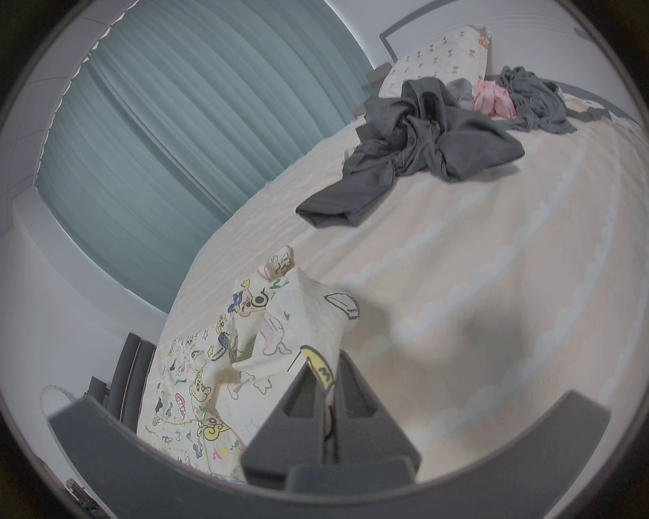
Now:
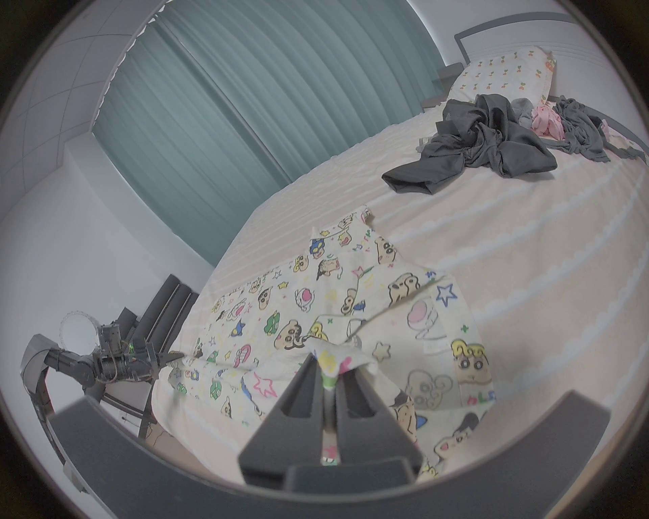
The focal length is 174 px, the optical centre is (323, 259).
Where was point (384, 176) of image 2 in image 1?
[299, 210]
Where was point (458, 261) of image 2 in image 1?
[393, 344]
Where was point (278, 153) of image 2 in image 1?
[213, 188]
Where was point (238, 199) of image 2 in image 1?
[182, 241]
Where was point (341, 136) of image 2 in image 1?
[275, 158]
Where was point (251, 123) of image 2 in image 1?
[181, 160]
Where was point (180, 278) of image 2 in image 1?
[140, 335]
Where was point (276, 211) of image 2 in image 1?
[212, 255]
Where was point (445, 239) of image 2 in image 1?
[373, 303]
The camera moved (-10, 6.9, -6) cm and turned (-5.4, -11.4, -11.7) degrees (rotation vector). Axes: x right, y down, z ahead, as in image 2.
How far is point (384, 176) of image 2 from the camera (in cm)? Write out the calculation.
Match in image 1: (299, 210)
Lens distortion: too large to triangulate
Depth by eye ~ 36.7 cm
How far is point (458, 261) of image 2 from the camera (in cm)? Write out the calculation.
Match in image 1: (393, 344)
Lens distortion: too large to triangulate
Depth by eye ~ 18.5 cm
